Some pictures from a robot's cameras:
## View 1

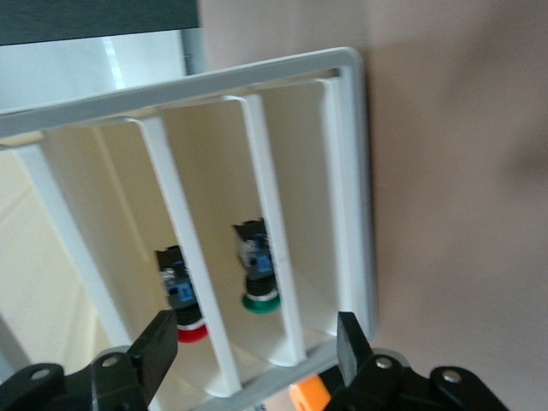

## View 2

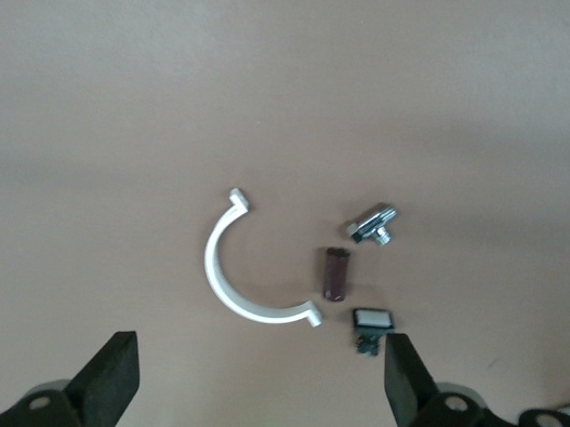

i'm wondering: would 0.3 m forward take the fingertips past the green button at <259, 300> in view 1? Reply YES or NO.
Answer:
YES.
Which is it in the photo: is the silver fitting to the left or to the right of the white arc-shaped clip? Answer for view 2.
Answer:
Right.
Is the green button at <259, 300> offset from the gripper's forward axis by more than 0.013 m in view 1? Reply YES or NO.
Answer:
YES.
